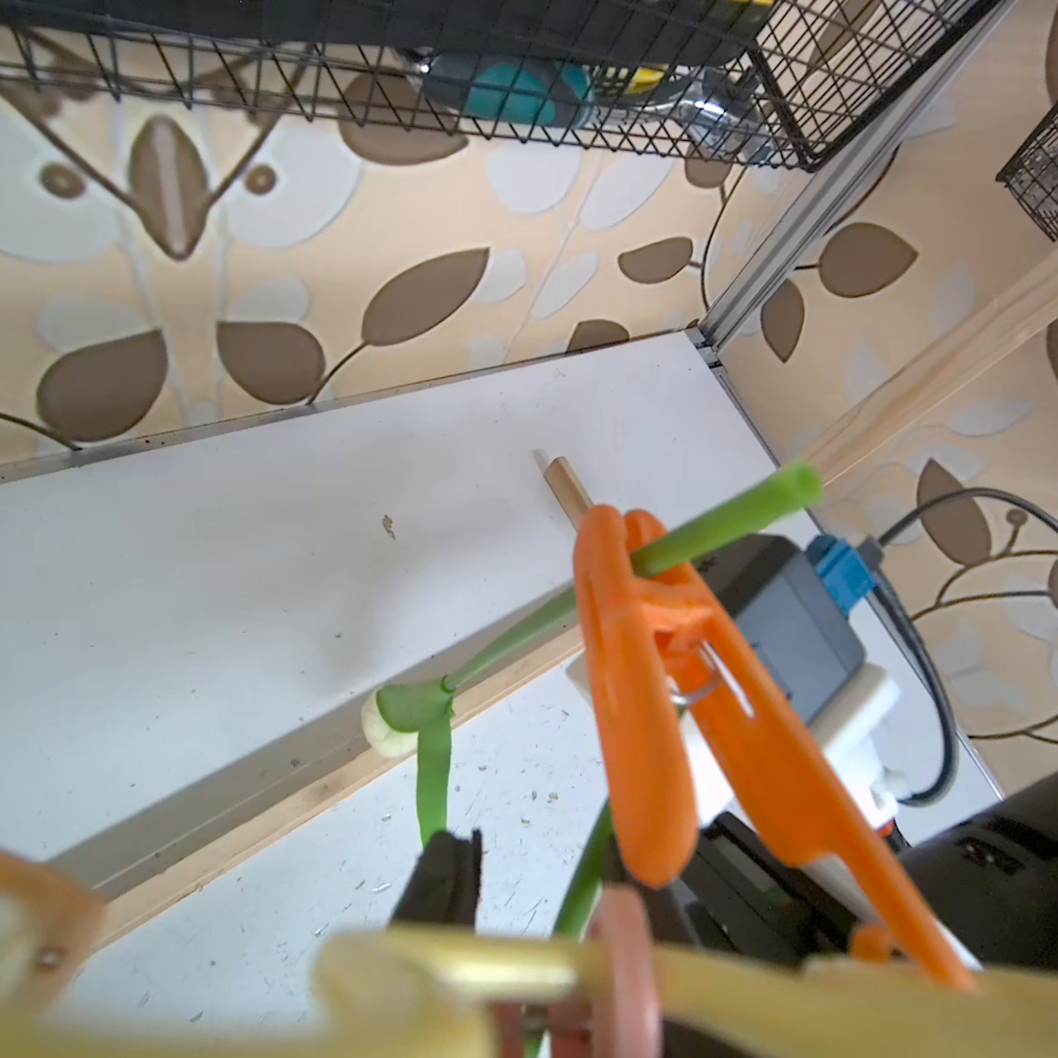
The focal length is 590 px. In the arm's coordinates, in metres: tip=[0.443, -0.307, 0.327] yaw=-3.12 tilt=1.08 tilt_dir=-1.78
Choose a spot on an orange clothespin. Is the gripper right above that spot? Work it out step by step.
Orange clothespin: at (620, 658)
Spot straight below the gripper: (539, 861)
Offset right in the image: about 0.002 m
Offset up in the image: about 0.023 m
Image right, in the arm's axes = (cos(yaw), sin(yaw)) = (cos(-3.12), sin(-3.12)) = (-1.000, -0.022)
Image up, in the arm's axes = (-sin(yaw), cos(yaw)) = (0.022, -1.000)
Move = offset right * image right + offset up * image up = 0.002 * (-1.000, -0.022) + 0.023 * (0.022, -1.000) = (-0.001, -0.023) m
Goal = tip + move = (0.443, -0.307) + (-0.001, -0.023) = (0.442, -0.330) m
Length of the move = sqrt((-0.001)^2 + (-0.023)^2) = 0.023 m
Lined up (within 0.02 m)? 0.023 >= 0.02, so no
